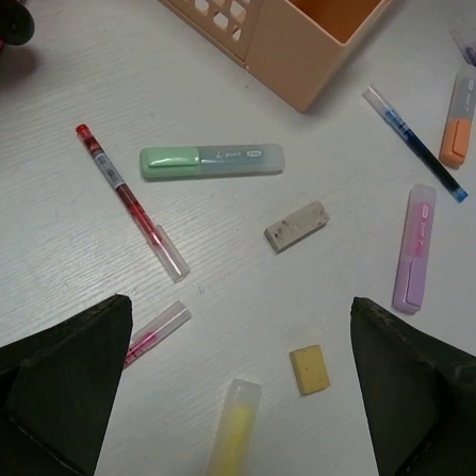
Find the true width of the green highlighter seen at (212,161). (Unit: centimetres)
About 2.6 centimetres across.

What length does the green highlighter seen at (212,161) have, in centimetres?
12.0 centimetres.

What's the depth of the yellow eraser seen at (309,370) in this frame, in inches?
12.5 inches from the camera.

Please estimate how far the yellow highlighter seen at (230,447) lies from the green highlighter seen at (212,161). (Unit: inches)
Best guess: 8.5 inches.

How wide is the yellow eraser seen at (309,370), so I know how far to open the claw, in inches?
0.9 inches, roughly.

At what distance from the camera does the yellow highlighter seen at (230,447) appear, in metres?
Looks like 0.293 metres.

